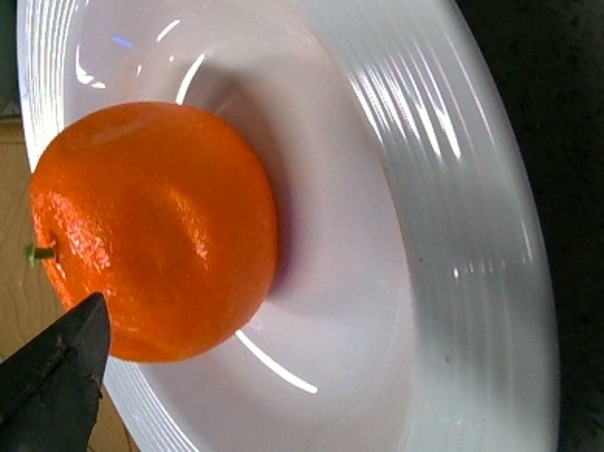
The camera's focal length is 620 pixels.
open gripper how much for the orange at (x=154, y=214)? 0.063 m
